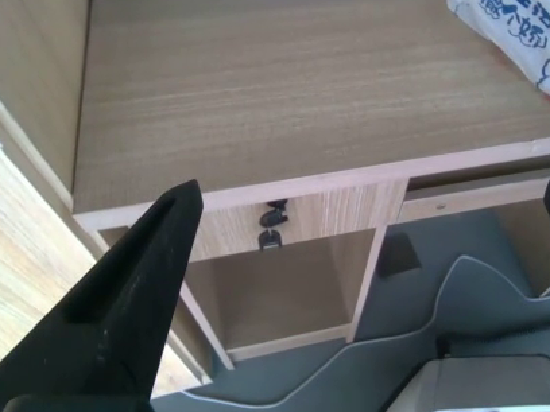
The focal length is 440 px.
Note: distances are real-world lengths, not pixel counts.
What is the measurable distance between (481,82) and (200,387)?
32.93 inches

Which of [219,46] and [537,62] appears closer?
[537,62]

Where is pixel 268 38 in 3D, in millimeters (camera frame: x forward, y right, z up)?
(540, -6, 203)

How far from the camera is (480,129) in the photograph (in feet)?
1.459

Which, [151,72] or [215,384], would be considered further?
[215,384]

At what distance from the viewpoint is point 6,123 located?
0.333 metres

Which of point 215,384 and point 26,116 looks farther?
point 215,384

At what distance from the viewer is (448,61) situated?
0.502m

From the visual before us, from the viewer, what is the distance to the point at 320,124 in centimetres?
45.4

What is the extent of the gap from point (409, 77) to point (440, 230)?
81.2 cm

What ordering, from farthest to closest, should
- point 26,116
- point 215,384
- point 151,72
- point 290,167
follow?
point 215,384 → point 151,72 → point 290,167 → point 26,116

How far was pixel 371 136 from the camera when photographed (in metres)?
0.443

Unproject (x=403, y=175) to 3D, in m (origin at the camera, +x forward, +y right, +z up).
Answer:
(0.444, 0.133, 0.031)

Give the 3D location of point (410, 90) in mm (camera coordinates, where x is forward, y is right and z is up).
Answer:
(478, 151, 128)

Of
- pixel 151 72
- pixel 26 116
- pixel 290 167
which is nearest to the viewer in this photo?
pixel 26 116

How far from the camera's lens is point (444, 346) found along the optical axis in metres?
1.004

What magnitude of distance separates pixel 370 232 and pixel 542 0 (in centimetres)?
34.6

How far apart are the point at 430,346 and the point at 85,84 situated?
0.905 m

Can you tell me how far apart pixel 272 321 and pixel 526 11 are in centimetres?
70.5

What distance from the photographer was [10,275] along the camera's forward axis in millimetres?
453

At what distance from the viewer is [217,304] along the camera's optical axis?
2.946 feet

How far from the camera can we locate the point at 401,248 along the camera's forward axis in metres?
1.169

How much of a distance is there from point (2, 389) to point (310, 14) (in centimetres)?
56.4
